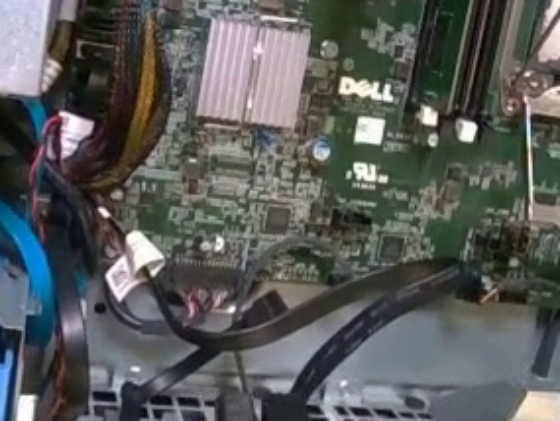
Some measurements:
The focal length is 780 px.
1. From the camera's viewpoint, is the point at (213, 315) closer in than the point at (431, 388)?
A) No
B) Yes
B) Yes
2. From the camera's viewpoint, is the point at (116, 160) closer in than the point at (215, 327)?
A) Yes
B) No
A) Yes
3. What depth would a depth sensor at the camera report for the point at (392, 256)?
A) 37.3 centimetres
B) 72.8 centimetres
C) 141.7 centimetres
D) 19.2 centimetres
A) 37.3 centimetres
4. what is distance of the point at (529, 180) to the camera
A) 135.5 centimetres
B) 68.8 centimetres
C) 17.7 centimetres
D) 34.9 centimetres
D) 34.9 centimetres
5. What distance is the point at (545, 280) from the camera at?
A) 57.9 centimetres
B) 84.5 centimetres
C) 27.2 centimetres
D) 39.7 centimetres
D) 39.7 centimetres
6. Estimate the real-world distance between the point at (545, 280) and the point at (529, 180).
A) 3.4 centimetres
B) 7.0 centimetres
B) 7.0 centimetres
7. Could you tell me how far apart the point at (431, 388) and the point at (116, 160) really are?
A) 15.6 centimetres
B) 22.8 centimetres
B) 22.8 centimetres
